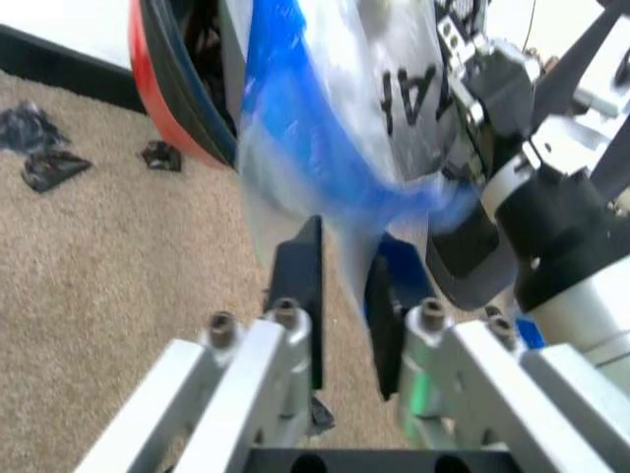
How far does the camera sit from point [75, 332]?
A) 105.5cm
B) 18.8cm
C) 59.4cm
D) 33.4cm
D)
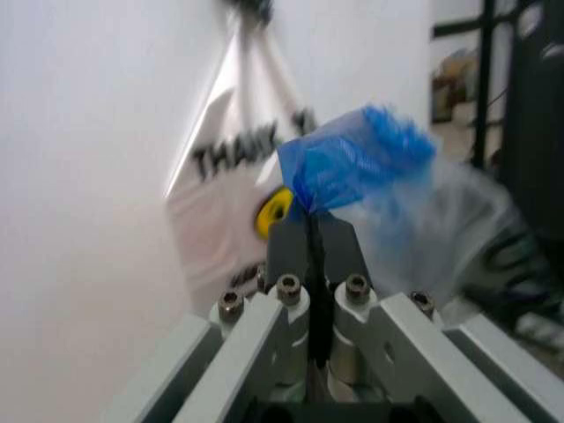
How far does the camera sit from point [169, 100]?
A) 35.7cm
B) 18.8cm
A)
